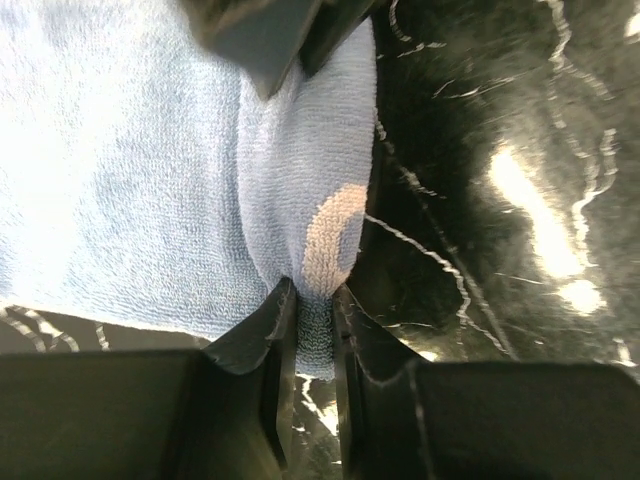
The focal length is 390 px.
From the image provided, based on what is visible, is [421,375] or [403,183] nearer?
[421,375]

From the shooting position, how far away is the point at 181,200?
5.65 inches

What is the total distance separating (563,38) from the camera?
113mm

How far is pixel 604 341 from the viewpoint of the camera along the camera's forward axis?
0.430ft

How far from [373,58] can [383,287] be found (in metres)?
0.080

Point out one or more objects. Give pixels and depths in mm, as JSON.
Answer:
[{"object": "blue cloth", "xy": [151, 180], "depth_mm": 146}]

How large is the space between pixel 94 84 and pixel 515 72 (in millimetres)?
149

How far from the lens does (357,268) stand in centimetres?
15.0

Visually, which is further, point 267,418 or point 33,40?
point 33,40

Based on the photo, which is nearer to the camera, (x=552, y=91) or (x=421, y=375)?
(x=421, y=375)

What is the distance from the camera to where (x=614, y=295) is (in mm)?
127

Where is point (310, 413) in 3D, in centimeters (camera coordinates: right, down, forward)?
(-0.5, 7.6, 17.3)

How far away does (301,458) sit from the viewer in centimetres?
18.1

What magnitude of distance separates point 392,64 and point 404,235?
0.058 meters

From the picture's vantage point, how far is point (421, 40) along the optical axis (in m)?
0.124

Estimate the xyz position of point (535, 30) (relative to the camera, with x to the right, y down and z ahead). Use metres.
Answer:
(0.064, -0.064, 0.115)

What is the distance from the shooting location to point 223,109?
13.2 centimetres

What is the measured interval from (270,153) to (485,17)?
7.8 cm
